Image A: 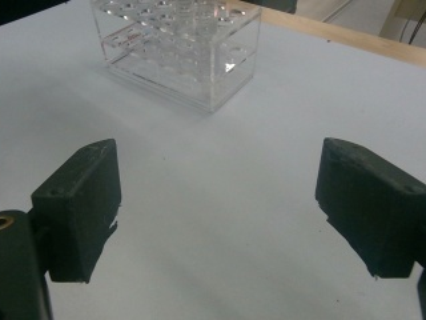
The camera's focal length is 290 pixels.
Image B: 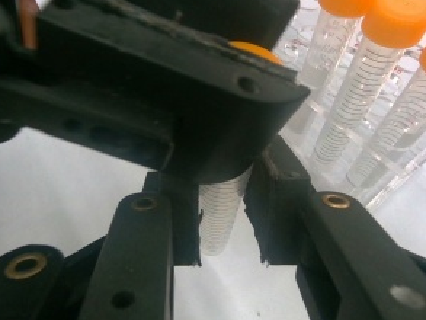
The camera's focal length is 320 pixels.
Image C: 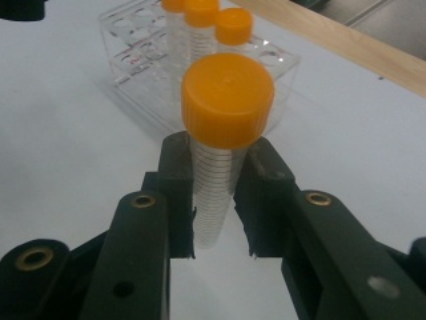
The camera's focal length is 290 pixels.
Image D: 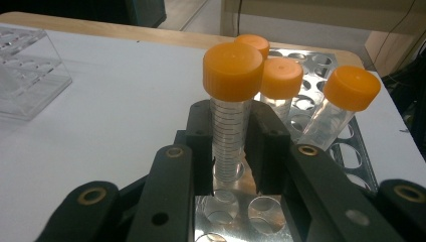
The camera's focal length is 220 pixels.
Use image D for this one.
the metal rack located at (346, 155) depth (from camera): 5 in
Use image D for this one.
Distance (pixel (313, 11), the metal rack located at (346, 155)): 57 in
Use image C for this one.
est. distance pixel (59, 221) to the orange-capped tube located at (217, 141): 8 in
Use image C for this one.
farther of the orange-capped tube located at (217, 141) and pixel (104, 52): Pixel (104, 52)
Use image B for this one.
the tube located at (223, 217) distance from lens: 5 in
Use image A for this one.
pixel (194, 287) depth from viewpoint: 7 in
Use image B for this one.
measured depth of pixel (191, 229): 4 in
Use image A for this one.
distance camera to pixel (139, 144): 10 in
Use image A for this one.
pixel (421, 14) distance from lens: 48 in
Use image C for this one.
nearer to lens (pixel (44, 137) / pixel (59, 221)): Pixel (59, 221)
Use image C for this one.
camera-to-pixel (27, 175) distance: 9 in
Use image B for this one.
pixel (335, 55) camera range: 6 in
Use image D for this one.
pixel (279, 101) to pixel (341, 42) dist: 88 in
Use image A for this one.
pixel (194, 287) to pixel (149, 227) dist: 2 in
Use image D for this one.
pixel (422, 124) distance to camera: 42 in
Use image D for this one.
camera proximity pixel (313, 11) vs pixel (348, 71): Pixel (348, 71)
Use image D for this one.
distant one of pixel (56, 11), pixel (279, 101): Pixel (56, 11)
